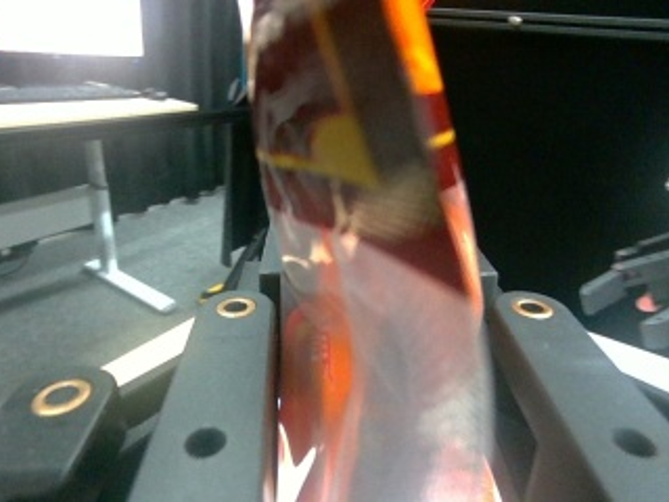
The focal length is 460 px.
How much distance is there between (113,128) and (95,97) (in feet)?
1.157

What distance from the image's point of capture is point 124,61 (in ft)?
5.885

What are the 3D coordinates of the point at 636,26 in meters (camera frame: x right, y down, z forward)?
(0.596, -0.444, 0.894)

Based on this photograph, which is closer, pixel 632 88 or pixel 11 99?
pixel 632 88

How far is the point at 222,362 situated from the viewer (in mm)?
64

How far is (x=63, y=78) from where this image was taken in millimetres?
1620

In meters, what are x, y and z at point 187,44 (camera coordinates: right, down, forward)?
(-0.750, -1.048, 2.291)

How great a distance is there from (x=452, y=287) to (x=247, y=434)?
0.034m

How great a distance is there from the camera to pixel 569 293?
3.600 feet

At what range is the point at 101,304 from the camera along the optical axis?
5.561ft

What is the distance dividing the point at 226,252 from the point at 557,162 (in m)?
1.106

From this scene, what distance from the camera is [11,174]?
1.753 metres

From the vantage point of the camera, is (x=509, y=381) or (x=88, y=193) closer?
(x=509, y=381)

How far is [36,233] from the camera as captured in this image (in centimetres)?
159.7

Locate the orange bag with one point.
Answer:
(362, 260)

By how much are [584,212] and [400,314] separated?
3.690ft

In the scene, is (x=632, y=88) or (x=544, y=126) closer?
(x=632, y=88)

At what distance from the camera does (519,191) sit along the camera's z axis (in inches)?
43.66
